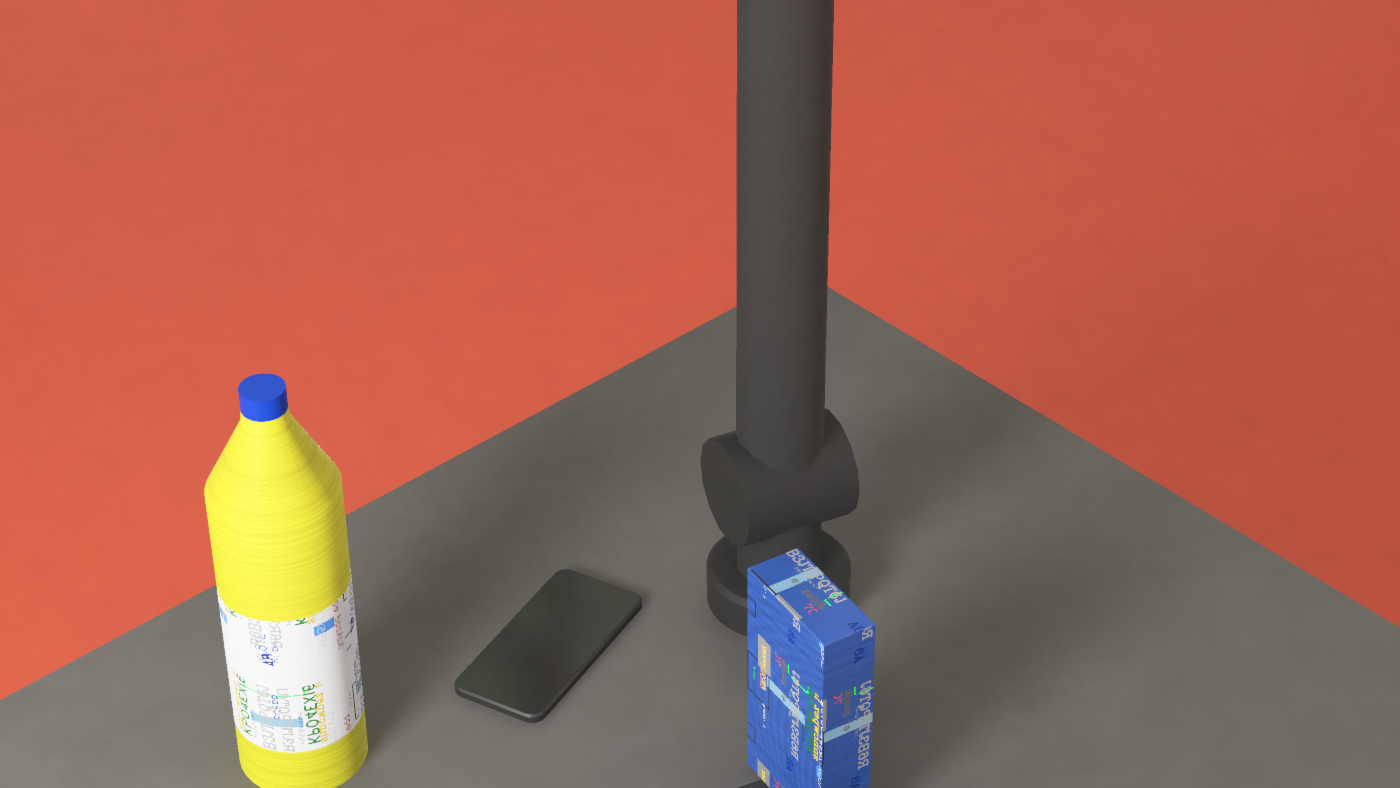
Depth estimate for the bottle at (286,598), please. Use metres.
approximately 2.0 m
Depth estimate for the surface at (906,159), please. Use metres.
approximately 3.9 m
Depth estimate for the box at (807,678), please. Use metres.
approximately 2.0 m
Depth estimate for the phone at (548,646), please. Use metres.
approximately 2.2 m
Depth estimate for the surface at (290,784), please. Use metres.
approximately 2.1 m
Depth estimate for the surface at (963,415), please. Use metres.
approximately 2.4 m
